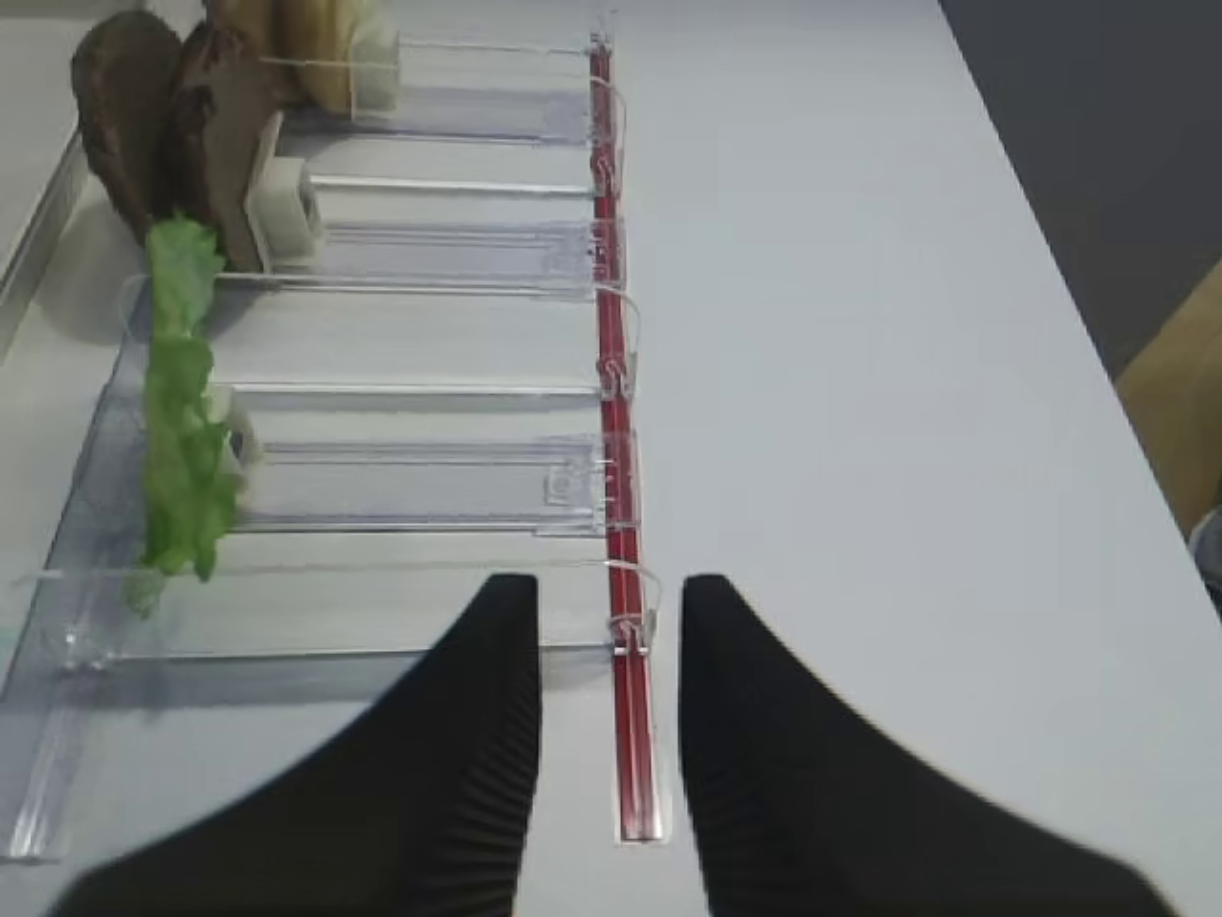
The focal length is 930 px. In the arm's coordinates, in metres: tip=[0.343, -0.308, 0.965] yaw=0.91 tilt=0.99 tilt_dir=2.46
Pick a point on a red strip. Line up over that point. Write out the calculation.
Red strip: at (634, 715)
Going straight down, the gripper lands at: (593, 871)
Offset right in the picture ≈ 0.012 m
Offset up in the picture ≈ 0.045 m
Picture right, in the arm's axes = (cos(yaw), sin(yaw)) = (cos(0.91), sin(0.91)) = (0.614, 0.790)
Picture up, in the arm's axes = (-sin(yaw), cos(yaw)) = (-0.790, 0.614)
Move = offset right × picture right + offset up × picture up = 0.012 × (0.614, 0.790) + 0.045 × (-0.790, 0.614) = (-0.028, 0.037) m
Target = tip + move = (0.343, -0.308) + (-0.028, 0.037) = (0.315, -0.271) m
Distance to move = √((-0.028)² + 0.037²) = 0.046 m
Already lined up (within 0.02 m)? 0.046 ≥ 0.02, so no
